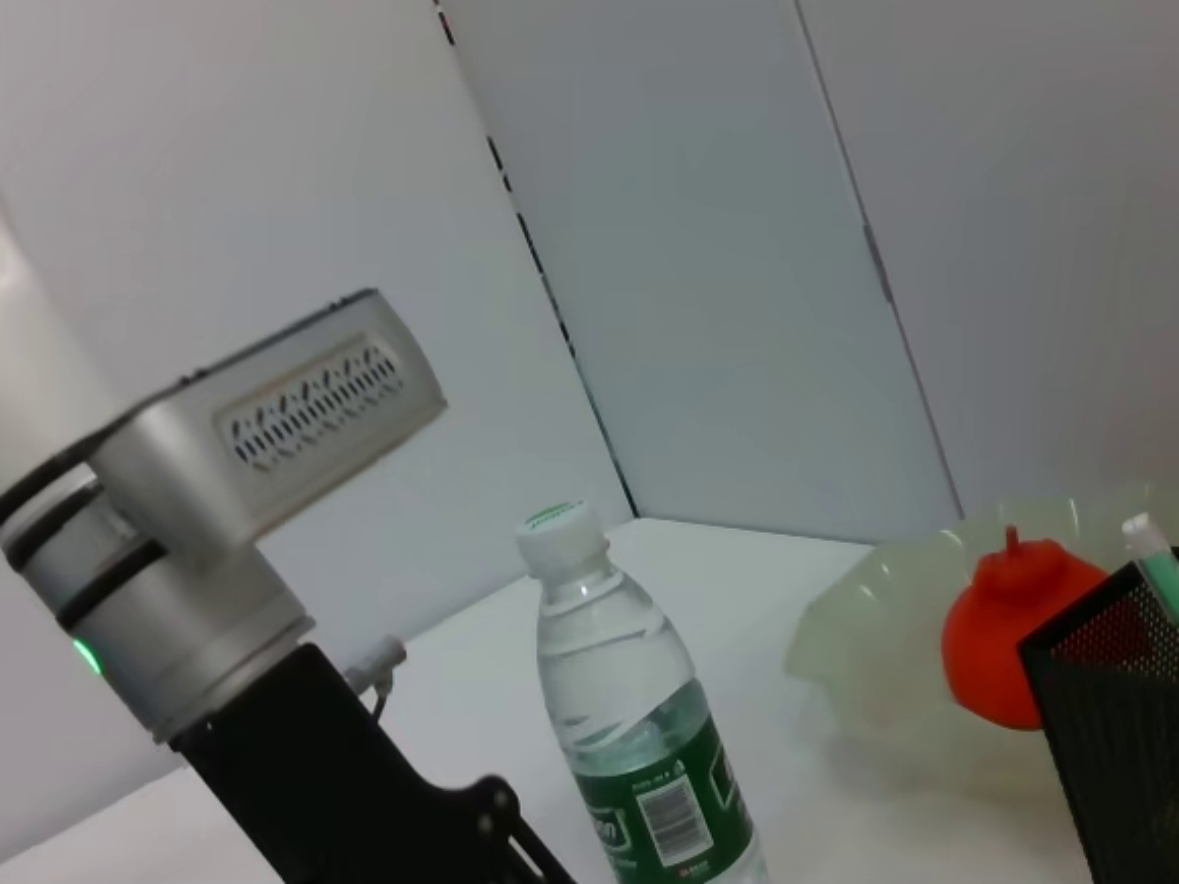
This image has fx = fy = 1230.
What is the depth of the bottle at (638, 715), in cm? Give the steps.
Actual span ≈ 6.0 cm
Edge pixels: (559, 746), (704, 691)
Apparent span = √((704 − 559)² + (746 − 691)²) = 155 px
Distance = focal length × actual span ÷ apparent span = 1230 × 6.0 ÷ 155 = 47.6 cm
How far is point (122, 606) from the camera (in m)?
0.363
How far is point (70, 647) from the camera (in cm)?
87.6
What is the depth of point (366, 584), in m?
0.978
